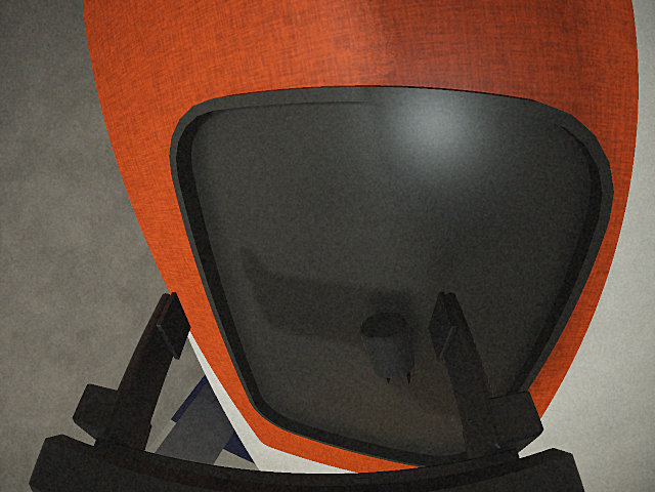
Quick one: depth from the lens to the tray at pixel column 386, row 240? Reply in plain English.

From the viewpoint of this photo, the tray at pixel column 386, row 240 is 143 millimetres away.

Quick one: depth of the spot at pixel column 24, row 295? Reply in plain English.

From the viewpoint of this photo, the spot at pixel column 24, row 295 is 333 millimetres away.

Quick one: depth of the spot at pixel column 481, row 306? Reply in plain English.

From the viewpoint of this photo, the spot at pixel column 481, row 306 is 142 millimetres away.

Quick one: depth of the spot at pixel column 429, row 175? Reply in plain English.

From the viewpoint of this photo, the spot at pixel column 429, row 175 is 120 millimetres away.

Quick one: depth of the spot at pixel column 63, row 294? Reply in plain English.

From the viewpoint of this photo, the spot at pixel column 63, row 294 is 410 millimetres away.

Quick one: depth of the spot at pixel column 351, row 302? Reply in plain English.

From the viewpoint of this photo, the spot at pixel column 351, row 302 is 170 millimetres away.

